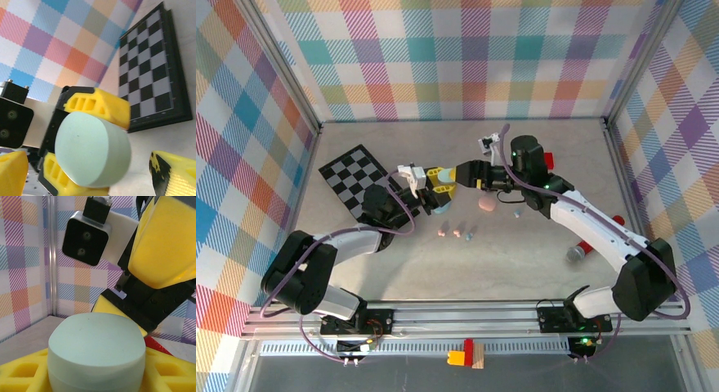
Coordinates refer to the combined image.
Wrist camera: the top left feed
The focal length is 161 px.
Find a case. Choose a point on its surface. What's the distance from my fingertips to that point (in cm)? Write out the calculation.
Where the fingertips would meet: at (88, 158), depth ≈ 9.3 cm
Case: at (94, 149), depth ≈ 8.9 cm
Forward = object depth − fingertip depth = 8.9 − 9.3 = -0.4 cm
Right of the fingertips ≈ 0.3 cm
Down from the fingertips ≈ -0.7 cm
Distance = √(forward² + right² + down²) = √((-0.4)² + 0.3² + (-0.7)²) = 0.9 cm
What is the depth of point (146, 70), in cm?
42.7
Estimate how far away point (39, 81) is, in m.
0.657
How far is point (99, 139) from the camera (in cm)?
8.8
